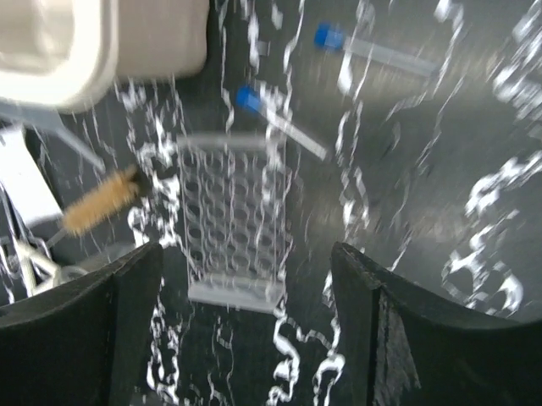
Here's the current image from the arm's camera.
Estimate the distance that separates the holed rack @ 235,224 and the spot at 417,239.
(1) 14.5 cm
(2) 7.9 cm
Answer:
1
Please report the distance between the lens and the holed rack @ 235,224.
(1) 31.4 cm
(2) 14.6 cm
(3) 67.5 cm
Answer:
1
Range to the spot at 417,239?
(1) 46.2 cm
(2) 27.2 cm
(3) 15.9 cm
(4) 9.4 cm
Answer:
2
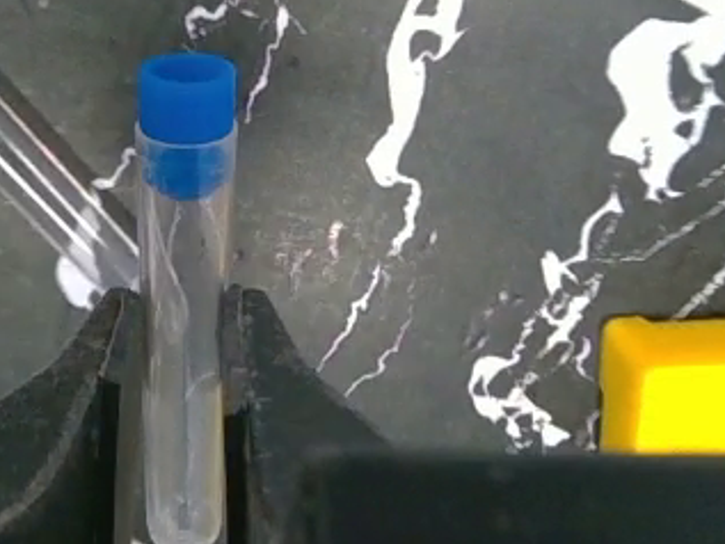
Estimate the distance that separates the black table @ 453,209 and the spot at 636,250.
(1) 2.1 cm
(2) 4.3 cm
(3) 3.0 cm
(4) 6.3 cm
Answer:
2
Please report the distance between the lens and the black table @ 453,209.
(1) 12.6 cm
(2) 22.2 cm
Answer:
2
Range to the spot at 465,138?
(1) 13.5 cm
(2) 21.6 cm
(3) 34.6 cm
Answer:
2
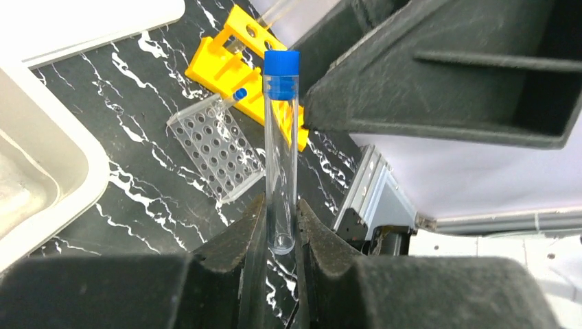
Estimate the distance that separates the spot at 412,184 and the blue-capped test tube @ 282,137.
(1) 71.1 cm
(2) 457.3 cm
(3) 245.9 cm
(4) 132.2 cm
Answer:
1
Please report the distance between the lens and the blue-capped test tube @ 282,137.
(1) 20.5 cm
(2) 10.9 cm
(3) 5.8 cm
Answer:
2
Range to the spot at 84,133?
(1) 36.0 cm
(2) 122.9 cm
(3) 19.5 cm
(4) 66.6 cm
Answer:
3
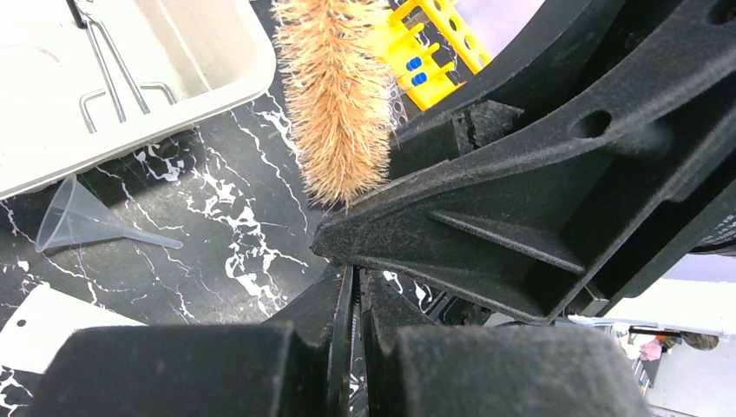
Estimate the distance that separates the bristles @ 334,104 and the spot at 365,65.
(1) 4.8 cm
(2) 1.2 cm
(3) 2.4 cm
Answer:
2
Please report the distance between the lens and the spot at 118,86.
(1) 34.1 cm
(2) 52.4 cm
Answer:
1
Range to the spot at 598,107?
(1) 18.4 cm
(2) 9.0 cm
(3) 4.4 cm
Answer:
2
